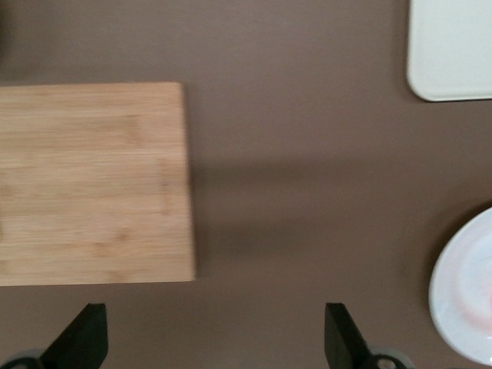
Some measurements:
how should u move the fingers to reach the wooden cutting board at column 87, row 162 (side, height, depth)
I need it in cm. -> Your fingertips get to the wooden cutting board if you move the hand 16.2 centimetres to the left, 5.0 centimetres up and 25.7 centimetres forward.
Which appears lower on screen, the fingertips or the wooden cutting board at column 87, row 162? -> The fingertips are lower in the image.
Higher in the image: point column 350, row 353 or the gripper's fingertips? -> In the image, the gripper's fingertips appear higher than point column 350, row 353.
